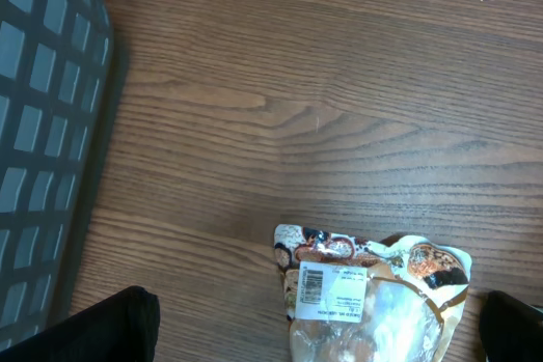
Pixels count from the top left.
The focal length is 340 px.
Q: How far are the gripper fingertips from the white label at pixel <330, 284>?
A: approx 149 millimetres
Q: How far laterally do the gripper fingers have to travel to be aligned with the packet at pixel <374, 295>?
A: Should be 44 millimetres to the right.
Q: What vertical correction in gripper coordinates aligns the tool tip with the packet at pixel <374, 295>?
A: Move the gripper 108 millimetres down.
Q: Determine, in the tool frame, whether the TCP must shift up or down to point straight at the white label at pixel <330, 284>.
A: Move the gripper down.
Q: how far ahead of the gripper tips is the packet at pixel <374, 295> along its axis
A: That'd be 117 millimetres.
